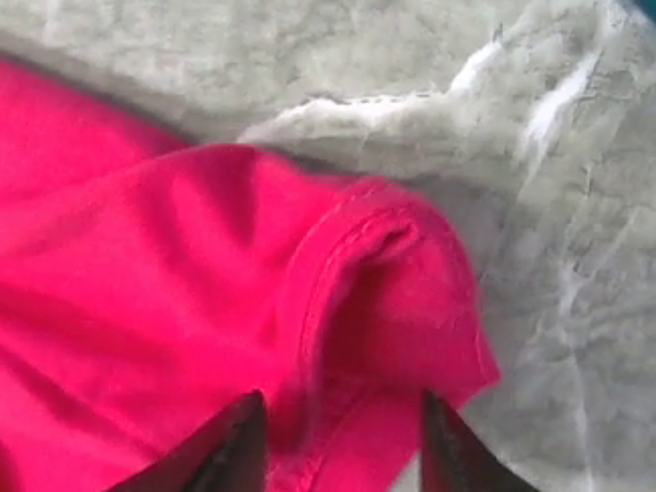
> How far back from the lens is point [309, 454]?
Approximately 164 millimeters.
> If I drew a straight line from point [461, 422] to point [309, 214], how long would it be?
Approximately 47 millimeters.
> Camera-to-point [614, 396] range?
Approximately 154 millimeters.
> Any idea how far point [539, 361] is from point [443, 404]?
Approximately 30 millimeters.
